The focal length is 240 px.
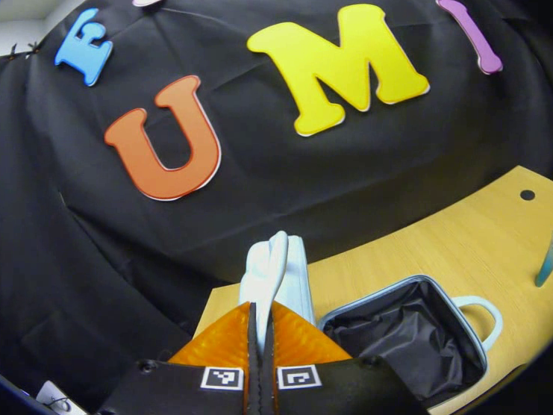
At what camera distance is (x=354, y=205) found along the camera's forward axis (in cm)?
54.8

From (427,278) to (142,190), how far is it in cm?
68.9

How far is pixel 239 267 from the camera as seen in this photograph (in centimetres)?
64.6

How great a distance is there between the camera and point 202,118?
1.568 ft

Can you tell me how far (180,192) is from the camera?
55.3 centimetres

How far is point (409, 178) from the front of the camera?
0.51m

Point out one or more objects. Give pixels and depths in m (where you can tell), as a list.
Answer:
- suitcase lid handle (274, 272)
- open suitcase (409, 335): 0.301 m

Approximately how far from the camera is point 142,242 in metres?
0.60

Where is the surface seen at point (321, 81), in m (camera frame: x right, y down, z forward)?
(0.099, -0.299, 0.427)

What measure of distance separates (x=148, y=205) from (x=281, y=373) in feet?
2.01

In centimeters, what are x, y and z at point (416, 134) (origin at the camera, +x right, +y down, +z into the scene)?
(33.1, -18.9, 46.2)

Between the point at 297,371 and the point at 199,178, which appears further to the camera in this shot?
the point at 199,178

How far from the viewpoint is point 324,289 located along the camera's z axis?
1.709ft

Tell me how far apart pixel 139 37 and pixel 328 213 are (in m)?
0.73

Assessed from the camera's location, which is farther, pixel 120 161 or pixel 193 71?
pixel 120 161

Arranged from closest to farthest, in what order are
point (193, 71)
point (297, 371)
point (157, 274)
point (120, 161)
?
point (297, 371) → point (193, 71) → point (120, 161) → point (157, 274)

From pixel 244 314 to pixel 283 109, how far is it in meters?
0.46

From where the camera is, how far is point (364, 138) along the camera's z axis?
47.6 centimetres
